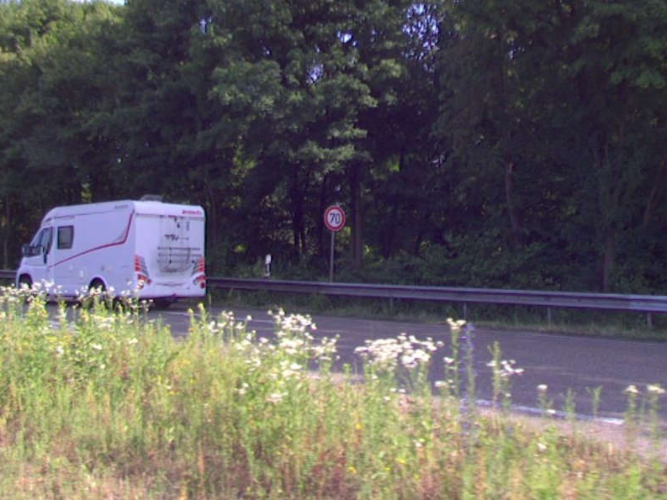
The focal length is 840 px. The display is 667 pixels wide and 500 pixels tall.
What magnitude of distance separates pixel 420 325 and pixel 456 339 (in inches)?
125

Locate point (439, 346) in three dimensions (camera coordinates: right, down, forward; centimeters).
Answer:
(165, 146, 1310)

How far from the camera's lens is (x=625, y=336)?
14.9 metres

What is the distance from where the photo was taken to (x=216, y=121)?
26.5m

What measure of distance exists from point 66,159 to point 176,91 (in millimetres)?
8586

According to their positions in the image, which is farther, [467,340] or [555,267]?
[555,267]

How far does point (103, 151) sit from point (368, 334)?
67.2ft

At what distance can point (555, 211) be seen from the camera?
23195mm

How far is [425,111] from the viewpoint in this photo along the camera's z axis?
2599cm

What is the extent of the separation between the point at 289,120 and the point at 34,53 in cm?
1492

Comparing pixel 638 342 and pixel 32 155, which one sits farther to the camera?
pixel 32 155

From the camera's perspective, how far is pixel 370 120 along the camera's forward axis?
26266 mm

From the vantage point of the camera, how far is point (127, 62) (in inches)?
1075

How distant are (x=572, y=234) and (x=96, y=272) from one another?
11228 mm

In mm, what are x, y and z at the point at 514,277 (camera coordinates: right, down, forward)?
(4529, 660, 20962)

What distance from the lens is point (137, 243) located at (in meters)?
19.1

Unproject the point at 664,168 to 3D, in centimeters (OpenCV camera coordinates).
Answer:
(870, -208, 2184)

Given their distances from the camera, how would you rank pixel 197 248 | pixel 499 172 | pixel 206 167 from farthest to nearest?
1. pixel 206 167
2. pixel 499 172
3. pixel 197 248

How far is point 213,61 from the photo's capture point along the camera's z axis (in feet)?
81.2

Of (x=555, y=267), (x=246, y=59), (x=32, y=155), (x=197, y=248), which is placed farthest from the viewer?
(x=32, y=155)

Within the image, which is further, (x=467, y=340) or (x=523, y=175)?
(x=523, y=175)

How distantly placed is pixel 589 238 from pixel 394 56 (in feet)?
27.0

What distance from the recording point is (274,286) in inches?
855
